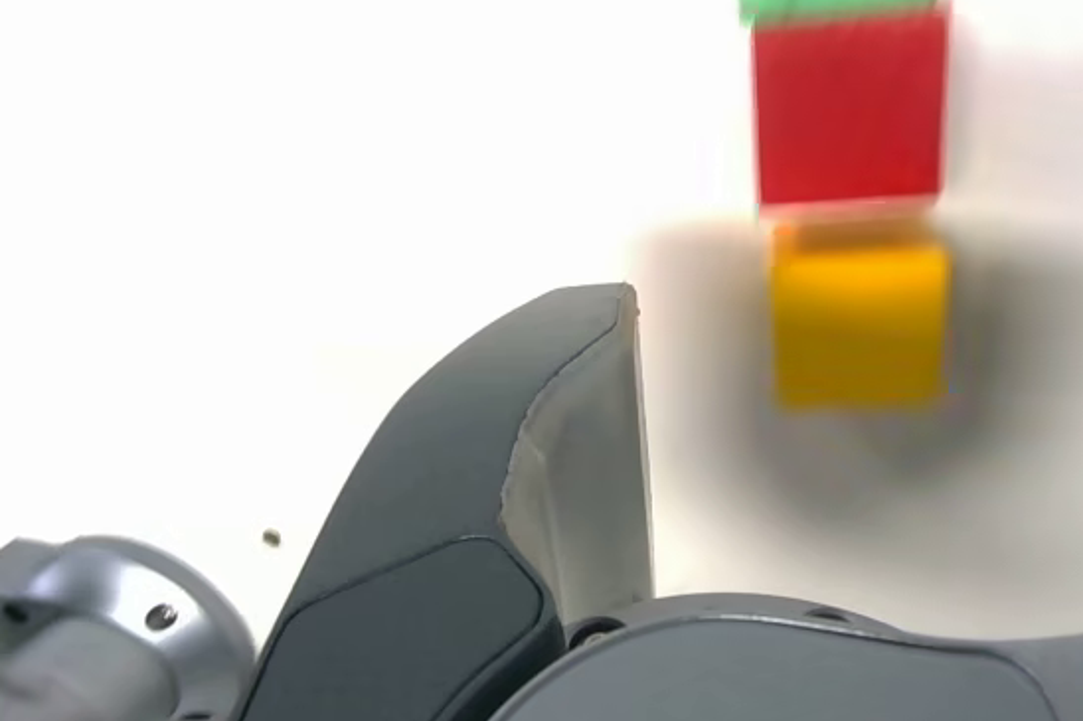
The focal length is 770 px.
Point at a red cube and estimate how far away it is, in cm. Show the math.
Position in the image: (850, 89)
Edges: (755, 114), (942, 103)
Size in the image = √((942 − 755)² + (114 − 103)²) = 187 px
Actual size ≈ 3.9 cm
Distance from the camera = focal length × actual size ÷ size in the image = 770 × 3.9 ÷ 187 = 16.1 cm
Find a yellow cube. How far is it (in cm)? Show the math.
Position in the image: (858, 291)
Edges: (860, 228), (860, 407)
Size in the image = 407 − 228 = 179 px
Actual size ≈ 4.5 cm
Distance from the camera = focal length × actual size ÷ size in the image = 770 × 4.5 ÷ 179 = 19.4 cm
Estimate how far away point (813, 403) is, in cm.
19.9
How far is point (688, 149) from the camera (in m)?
0.21
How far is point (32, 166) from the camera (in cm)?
25.4
